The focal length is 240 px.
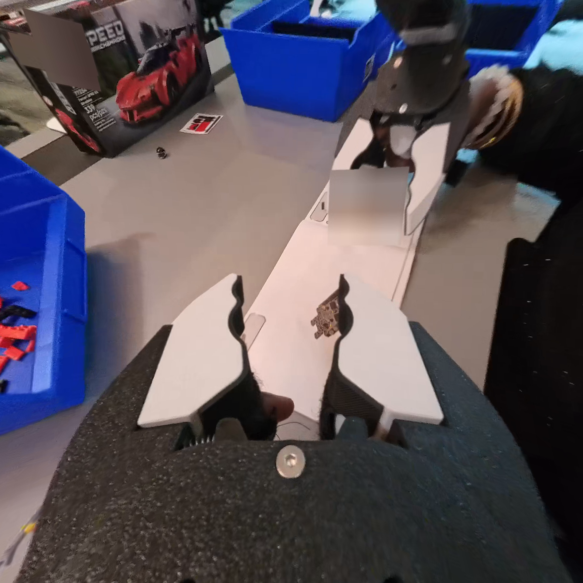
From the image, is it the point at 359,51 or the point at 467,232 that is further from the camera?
the point at 359,51

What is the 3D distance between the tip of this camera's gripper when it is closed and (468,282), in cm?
19.5

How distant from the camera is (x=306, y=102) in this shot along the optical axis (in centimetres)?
40.1

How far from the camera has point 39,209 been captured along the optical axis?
0.240 meters

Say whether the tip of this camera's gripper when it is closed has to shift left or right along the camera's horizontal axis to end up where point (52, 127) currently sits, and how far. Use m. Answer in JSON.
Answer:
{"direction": "left", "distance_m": 0.434}

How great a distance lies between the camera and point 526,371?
195 mm

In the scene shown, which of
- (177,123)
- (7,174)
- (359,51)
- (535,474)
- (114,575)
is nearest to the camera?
(114,575)

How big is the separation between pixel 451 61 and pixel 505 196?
0.578ft

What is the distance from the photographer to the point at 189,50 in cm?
41.9

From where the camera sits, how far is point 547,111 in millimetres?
255

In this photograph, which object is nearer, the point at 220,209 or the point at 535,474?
the point at 535,474

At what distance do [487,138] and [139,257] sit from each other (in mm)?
407

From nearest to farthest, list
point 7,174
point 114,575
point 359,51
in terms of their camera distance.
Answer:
point 114,575 → point 7,174 → point 359,51

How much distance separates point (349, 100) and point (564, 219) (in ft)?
1.154

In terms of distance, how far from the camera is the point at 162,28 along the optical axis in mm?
370

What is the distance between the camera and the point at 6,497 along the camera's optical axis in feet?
0.551

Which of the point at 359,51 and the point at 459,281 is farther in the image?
the point at 359,51

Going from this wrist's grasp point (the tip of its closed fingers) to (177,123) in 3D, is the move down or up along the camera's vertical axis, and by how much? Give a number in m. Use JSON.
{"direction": "up", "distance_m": 0.290}

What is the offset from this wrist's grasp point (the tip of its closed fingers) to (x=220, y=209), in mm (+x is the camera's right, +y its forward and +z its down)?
(-90, 168, -97)

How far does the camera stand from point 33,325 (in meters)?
0.229

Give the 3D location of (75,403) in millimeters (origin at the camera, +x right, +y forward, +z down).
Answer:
(-166, 188, 86)

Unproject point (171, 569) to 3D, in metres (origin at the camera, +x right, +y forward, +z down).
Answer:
(-0.019, 0.038, 0.043)

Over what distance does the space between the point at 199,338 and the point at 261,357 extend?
13.1cm

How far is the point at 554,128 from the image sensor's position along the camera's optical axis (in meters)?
0.261

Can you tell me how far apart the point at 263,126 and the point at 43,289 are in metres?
0.386

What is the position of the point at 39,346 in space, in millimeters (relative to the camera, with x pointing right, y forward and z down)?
(-172, 167, 38)

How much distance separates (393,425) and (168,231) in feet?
1.021
